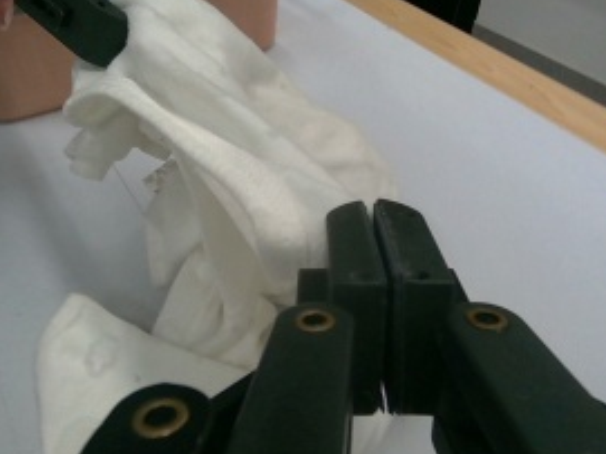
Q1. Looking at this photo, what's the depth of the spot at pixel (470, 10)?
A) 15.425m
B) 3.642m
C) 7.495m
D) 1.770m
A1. D)

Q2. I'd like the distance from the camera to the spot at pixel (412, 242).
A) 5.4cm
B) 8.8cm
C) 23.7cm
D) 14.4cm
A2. B)

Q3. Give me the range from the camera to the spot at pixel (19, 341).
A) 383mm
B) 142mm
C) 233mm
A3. C)

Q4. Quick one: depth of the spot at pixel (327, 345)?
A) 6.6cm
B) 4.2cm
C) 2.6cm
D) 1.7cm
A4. A)

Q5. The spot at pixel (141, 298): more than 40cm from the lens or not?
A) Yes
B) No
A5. B)

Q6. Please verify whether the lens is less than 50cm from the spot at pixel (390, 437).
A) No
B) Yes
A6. B)

